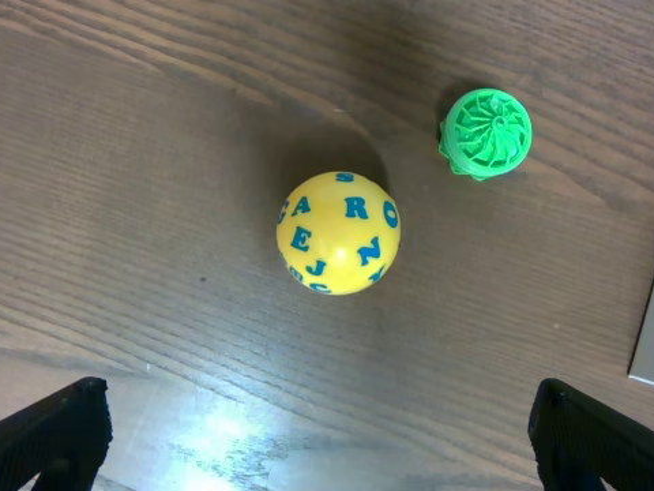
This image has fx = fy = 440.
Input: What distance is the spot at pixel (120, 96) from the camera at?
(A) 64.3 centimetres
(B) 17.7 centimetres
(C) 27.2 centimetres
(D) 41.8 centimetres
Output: (C) 27.2 centimetres
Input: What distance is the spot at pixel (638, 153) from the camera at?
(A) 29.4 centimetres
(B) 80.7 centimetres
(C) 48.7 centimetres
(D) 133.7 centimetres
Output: (A) 29.4 centimetres
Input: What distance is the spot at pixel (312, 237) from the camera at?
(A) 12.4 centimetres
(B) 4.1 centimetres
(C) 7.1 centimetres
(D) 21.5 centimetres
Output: (D) 21.5 centimetres
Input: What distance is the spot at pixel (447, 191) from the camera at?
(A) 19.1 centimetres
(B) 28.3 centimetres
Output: (B) 28.3 centimetres
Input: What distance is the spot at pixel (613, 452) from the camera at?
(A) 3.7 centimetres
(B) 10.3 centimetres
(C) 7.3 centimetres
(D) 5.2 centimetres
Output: (C) 7.3 centimetres
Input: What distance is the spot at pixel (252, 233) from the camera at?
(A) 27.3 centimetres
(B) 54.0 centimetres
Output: (A) 27.3 centimetres
